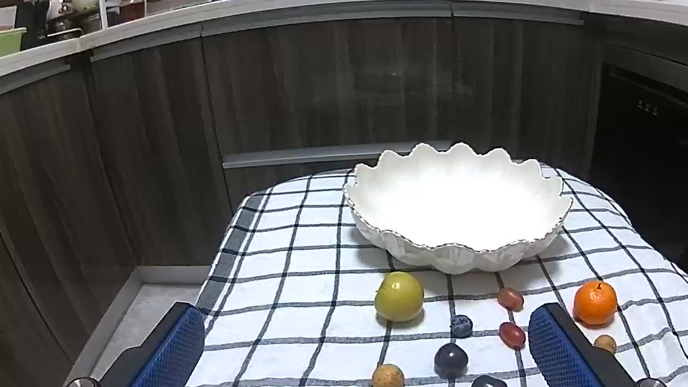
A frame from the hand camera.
If only the right half of the picture were kept, would the blueberry seen at (461,325) be cropped out?
no
If a marble started at the empty white scalloped bowl seen at (458,206) and rolled straight toward the right edge of the photo, would it cross the photo's centre line?
no
To approach the empty white scalloped bowl seen at (458,206), should a gripper at the image's centre head right or left in the picture?
right
